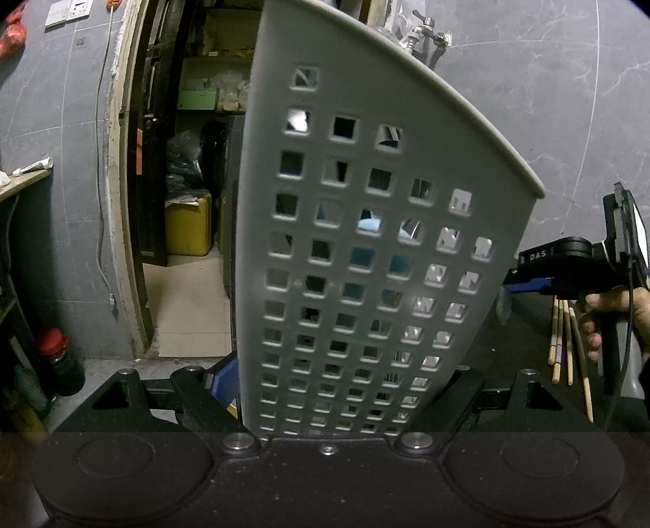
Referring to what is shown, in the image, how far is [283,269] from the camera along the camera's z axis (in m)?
0.076

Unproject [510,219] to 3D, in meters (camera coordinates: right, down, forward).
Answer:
(0.045, -0.015, 0.064)

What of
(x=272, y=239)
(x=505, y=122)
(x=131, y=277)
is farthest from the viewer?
(x=131, y=277)

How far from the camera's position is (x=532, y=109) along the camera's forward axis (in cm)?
41.2

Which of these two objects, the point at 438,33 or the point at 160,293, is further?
the point at 160,293

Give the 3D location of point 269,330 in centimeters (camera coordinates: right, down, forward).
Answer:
(-1.7, 1.4, 8.8)

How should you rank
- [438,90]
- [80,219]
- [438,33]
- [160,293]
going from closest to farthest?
1. [438,90]
2. [438,33]
3. [80,219]
4. [160,293]

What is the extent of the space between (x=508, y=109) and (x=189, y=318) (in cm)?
141.5

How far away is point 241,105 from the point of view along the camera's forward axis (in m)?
1.750

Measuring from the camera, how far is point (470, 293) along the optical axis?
2.94 inches

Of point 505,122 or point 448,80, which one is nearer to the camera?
point 505,122

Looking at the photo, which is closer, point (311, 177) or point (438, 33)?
point (311, 177)

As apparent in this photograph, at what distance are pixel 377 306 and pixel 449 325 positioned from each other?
2.2cm

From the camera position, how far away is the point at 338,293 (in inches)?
3.07

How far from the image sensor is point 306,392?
99mm

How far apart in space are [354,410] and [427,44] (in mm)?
969

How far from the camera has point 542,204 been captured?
0.432 m

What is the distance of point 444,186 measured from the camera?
0.062 meters

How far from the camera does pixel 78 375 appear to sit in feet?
2.770

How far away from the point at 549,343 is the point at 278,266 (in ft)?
1.062

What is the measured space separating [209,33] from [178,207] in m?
1.224

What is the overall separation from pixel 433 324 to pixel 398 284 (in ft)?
0.055

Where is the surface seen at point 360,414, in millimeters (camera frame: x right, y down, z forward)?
(12, 48, 103)
